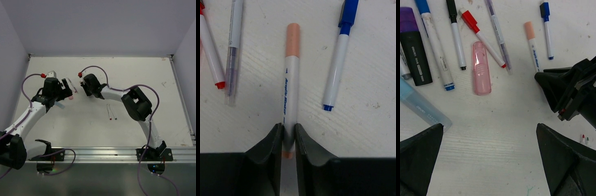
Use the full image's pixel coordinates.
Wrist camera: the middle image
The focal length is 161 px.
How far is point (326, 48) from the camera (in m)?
0.154
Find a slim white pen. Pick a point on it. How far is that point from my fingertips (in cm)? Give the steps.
Where the fingertips would meet: pixel (288, 119), depth ≈ 14.9 cm
Slim white pen: pixel (290, 89), depth ≈ 14.7 cm
Ahead = object depth - fingertip depth = 14.7 - 14.9 = -0.2 cm
Right of the fingertips ≈ 0.2 cm
Down from the fingertips ≈ -2.7 cm
Straight-line distance = √(ahead² + right² + down²) = √((-0.2)² + 0.2² + (-2.7)²) = 2.7 cm
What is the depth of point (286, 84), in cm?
14.9
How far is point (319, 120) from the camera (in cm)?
15.4
